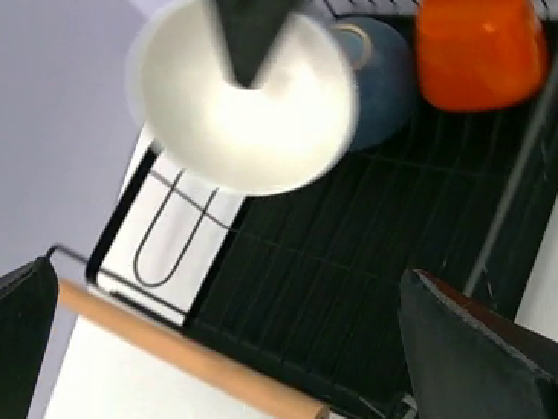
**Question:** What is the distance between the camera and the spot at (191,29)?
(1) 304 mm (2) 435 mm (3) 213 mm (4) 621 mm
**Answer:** 1

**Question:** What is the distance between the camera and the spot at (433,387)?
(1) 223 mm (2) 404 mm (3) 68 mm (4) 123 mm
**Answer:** 4

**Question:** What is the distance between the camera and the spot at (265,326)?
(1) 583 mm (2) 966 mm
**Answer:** 1

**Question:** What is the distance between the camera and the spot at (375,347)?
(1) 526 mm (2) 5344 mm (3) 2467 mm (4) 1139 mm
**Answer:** 1

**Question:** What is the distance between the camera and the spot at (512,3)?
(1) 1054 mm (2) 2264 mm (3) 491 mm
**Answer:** 3

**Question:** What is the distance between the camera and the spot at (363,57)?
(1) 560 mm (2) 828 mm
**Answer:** 1

